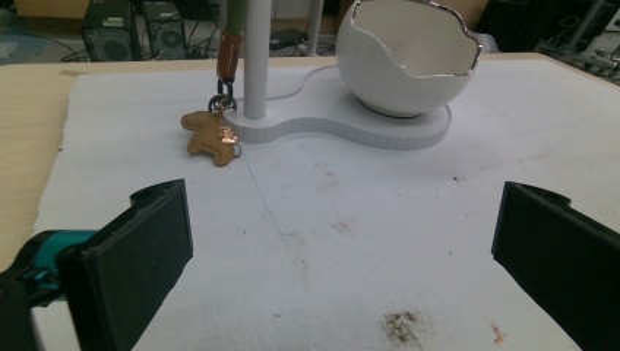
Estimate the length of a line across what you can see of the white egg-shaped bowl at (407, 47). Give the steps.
Actual span ≈ 13.2 cm
Opposite edges: (337, 58), (477, 58)
Span in pixels = 477 - 337 = 140 px
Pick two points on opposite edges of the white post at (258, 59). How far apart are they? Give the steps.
Actual span ≈ 1.9 cm
Opposite edges: (244, 58), (267, 60)
Span in pixels = sqrt((267 - 244)^2 + (60 - 58)^2) = 23 px
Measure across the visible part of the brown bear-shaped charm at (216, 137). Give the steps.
Actual span ≈ 3.7 cm
Opposite edges: (188, 144), (233, 133)
Span in pixels = sqrt((233 - 188)^2 + (144 - 133)^2) = 46 px
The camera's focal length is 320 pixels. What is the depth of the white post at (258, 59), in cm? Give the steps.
Distance = focal length * actual span / span in pixels = 320 * 1.9 / 23 = 26.4 cm
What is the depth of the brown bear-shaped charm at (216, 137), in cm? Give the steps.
Distance = focal length * actual span / span in pixels = 320 * 3.7 / 46 = 25.7 cm
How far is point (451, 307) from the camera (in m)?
0.184
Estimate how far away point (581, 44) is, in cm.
301.8
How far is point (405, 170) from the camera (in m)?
0.279
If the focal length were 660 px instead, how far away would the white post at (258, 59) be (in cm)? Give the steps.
Distance = focal length * actual span / span in pixels = 660 * 1.9 / 23 = 54.5 cm
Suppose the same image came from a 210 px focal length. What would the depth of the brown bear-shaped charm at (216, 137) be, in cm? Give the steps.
Distance = focal length * actual span / span in pixels = 210 * 3.7 / 46 = 16.9 cm
